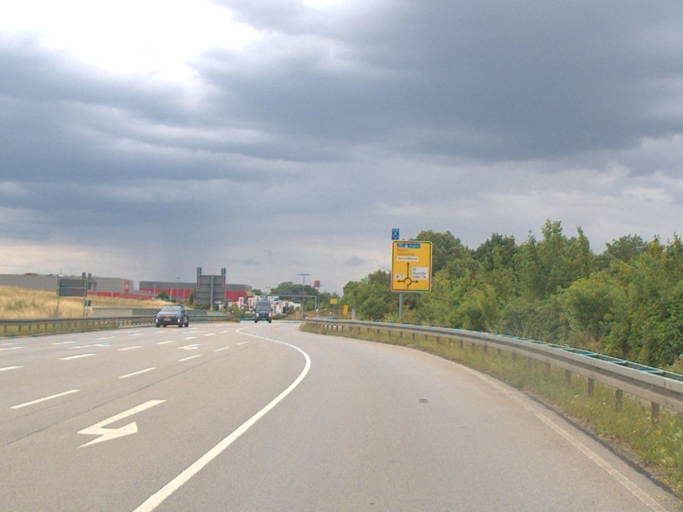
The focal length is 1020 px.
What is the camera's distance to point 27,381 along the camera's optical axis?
20.1 m

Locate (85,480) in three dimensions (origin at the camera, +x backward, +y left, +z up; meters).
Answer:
(-9.03, 2.23, -1.86)

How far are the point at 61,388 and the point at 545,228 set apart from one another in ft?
84.4

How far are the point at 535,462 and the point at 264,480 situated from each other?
2670 millimetres

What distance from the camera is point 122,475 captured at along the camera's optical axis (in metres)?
9.18

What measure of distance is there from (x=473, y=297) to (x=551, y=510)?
4480 centimetres

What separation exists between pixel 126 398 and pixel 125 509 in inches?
364

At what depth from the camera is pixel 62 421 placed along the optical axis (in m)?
13.3

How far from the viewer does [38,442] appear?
11329 millimetres

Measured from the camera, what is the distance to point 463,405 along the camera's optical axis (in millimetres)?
15179

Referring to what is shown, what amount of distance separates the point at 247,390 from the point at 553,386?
527 centimetres

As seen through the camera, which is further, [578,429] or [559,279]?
[559,279]

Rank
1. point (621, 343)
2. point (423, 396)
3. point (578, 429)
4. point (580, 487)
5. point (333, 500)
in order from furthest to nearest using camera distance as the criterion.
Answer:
point (621, 343)
point (423, 396)
point (578, 429)
point (580, 487)
point (333, 500)

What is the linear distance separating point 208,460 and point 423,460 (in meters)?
2.09

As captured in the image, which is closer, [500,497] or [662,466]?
[500,497]

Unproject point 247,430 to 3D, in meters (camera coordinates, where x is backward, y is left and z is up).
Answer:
(-12.26, 1.11, -1.99)

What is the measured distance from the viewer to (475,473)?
29.8 feet

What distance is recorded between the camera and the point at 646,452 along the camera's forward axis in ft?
31.6

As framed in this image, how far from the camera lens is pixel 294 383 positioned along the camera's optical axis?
19.4 metres

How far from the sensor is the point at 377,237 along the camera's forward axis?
58.8 m

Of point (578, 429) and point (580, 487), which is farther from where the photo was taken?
point (578, 429)

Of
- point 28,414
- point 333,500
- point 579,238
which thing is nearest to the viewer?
point 333,500

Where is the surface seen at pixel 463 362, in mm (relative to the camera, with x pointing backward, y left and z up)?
(-26336, -3164, -2653)
